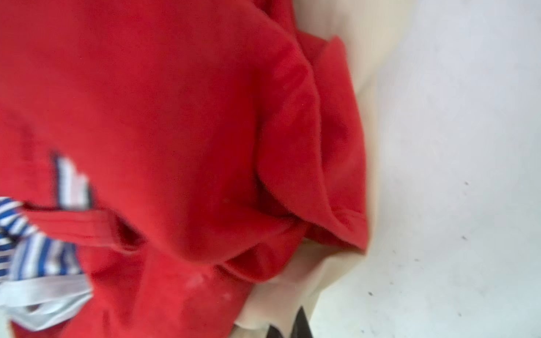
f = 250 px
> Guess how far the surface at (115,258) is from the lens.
about 12.4 centimeters
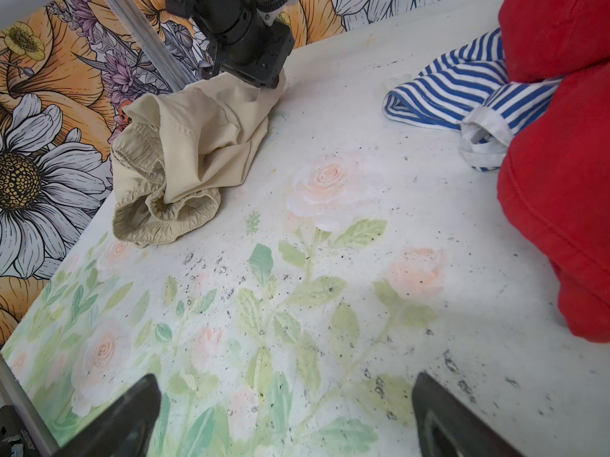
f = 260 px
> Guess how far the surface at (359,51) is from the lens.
about 44.1 centimeters
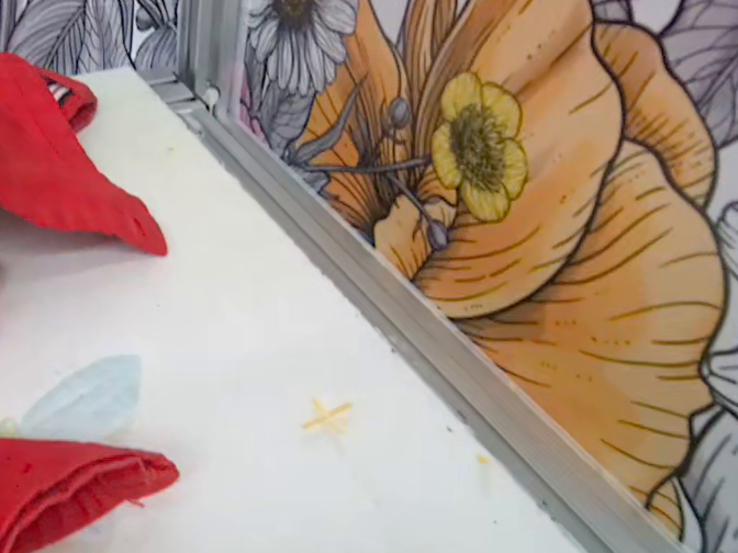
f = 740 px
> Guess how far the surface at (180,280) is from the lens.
about 33.5 centimeters
